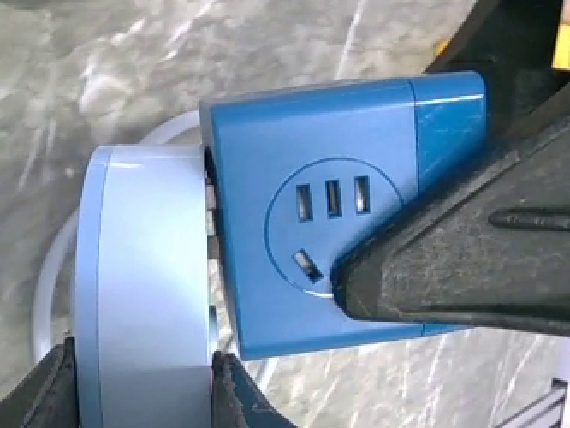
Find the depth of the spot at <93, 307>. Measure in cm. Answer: Depth: 13.0 cm.
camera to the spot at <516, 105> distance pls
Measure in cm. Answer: Roughly 21.5 cm.
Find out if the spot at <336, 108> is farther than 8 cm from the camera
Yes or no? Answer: yes
